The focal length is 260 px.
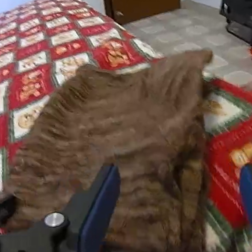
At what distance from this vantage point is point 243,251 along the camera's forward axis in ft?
0.495

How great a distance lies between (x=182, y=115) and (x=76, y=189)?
9.9 cm

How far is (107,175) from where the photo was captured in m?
0.110

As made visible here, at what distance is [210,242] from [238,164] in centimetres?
6.5

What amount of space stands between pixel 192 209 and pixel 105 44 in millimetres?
455

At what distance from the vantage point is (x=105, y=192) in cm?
10.2

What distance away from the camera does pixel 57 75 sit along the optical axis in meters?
0.486

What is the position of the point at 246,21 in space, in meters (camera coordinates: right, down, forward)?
(0.846, -0.748, 1.629)

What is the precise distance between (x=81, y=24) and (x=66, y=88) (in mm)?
484

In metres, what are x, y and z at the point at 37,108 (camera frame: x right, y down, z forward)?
(-0.145, -0.025, 0.407)

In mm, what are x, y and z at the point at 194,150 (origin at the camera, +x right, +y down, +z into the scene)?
(45, 17, 172)

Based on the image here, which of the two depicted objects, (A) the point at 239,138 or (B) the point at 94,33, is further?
(B) the point at 94,33

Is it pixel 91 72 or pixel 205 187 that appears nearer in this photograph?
pixel 205 187

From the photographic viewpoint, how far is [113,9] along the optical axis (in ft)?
7.757

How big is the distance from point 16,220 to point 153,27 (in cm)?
232.1

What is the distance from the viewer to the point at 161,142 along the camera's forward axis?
0.570 ft

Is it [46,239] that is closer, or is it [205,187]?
[46,239]

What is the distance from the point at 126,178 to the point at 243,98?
0.476 ft

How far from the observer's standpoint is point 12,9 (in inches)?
50.02

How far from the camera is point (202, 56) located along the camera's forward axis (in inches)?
9.62

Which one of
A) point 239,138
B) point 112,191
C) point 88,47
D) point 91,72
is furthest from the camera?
point 88,47

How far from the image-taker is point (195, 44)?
1858 mm

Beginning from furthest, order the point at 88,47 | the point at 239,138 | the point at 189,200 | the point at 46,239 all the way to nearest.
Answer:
the point at 88,47, the point at 239,138, the point at 189,200, the point at 46,239
